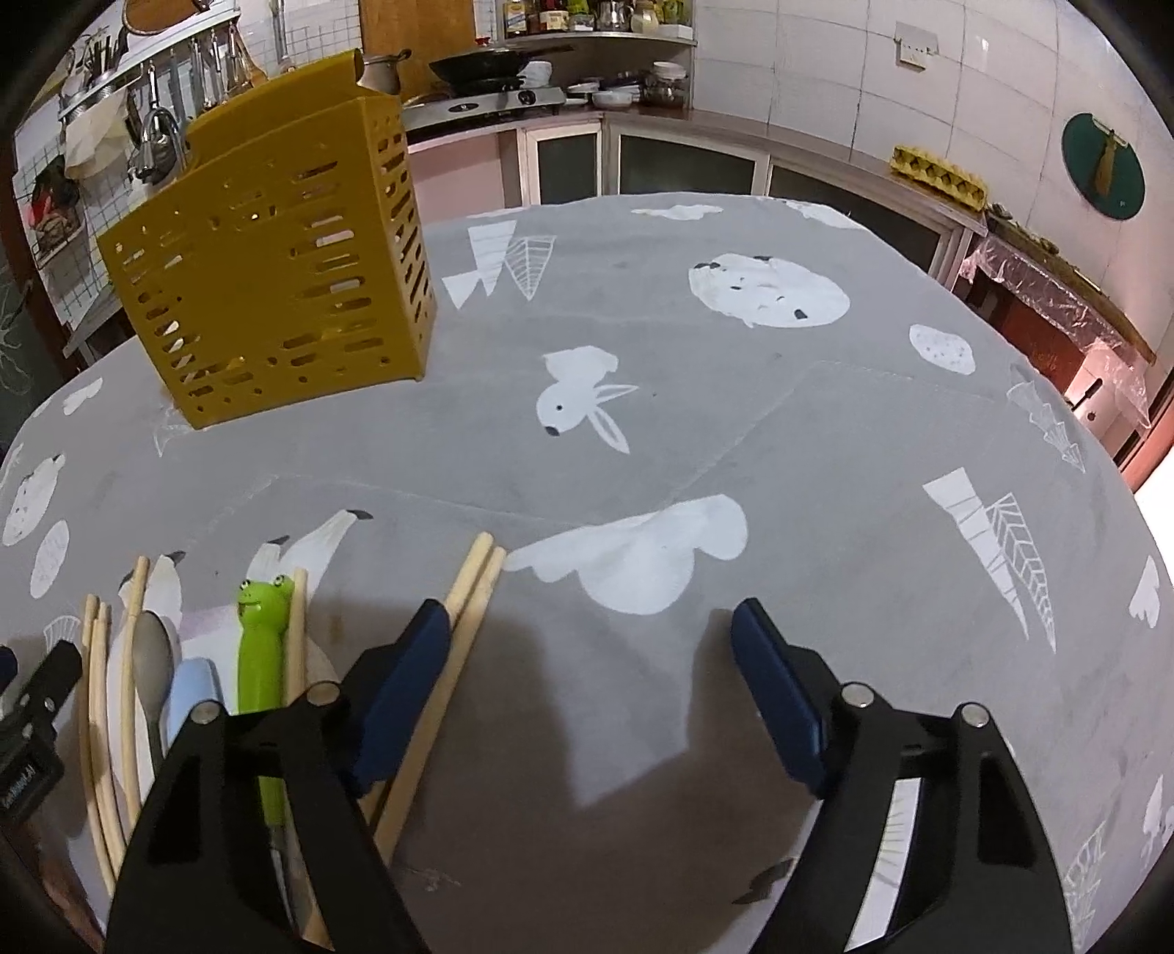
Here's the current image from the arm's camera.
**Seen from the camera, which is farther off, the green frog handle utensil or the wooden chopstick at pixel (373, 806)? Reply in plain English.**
The more distant is the green frog handle utensil.

